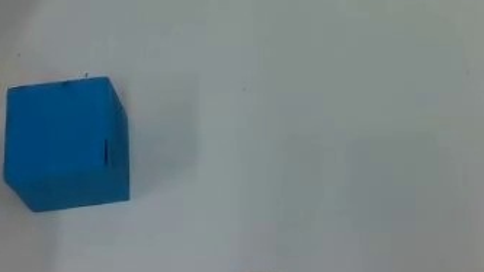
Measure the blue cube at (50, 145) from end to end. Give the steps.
Physical span ≈ 6.7 cm
Edges: (5, 151), (129, 137)
Apparent span = √((129 - 5)² + (151 - 137)²) = 125 px
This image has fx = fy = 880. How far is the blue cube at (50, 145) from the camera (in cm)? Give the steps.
Depth = focal length × physical span / apparent span = 880 × 6.7 / 125 = 47.2 cm
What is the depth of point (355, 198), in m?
0.468
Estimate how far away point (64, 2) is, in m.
0.531
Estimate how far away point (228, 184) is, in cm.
47.4
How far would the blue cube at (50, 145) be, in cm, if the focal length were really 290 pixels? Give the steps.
Depth = focal length × physical span / apparent span = 290 × 6.7 / 125 = 15.5 cm
